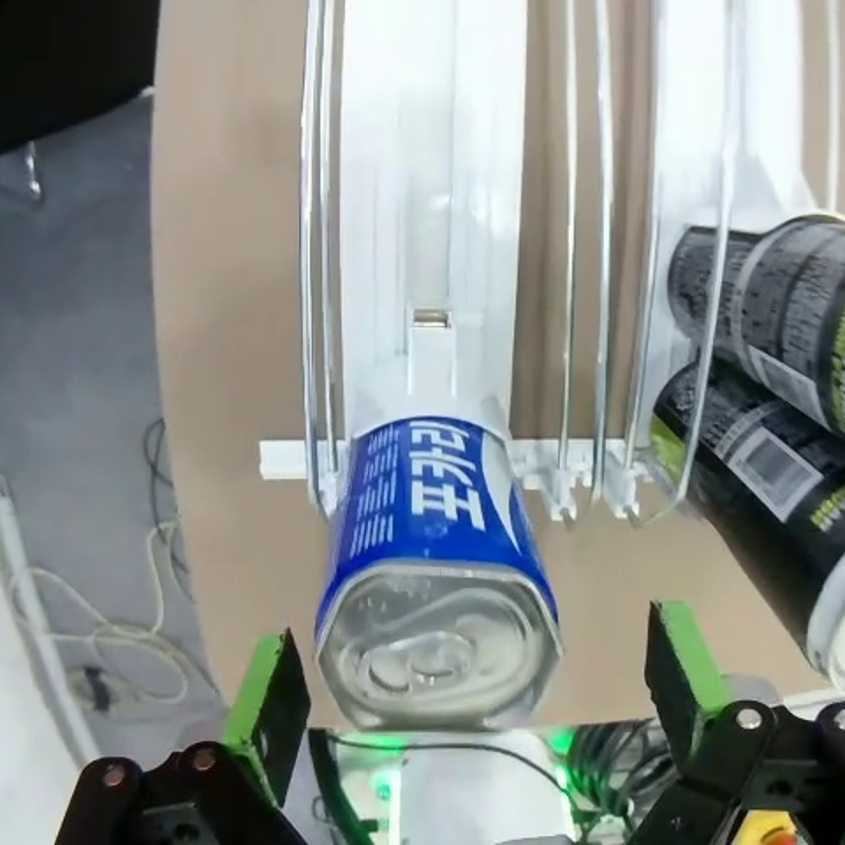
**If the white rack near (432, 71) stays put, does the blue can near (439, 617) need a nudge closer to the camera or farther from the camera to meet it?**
Farther.

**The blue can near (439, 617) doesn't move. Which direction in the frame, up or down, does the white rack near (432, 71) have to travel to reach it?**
Down.

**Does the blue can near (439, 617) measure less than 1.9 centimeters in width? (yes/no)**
No.

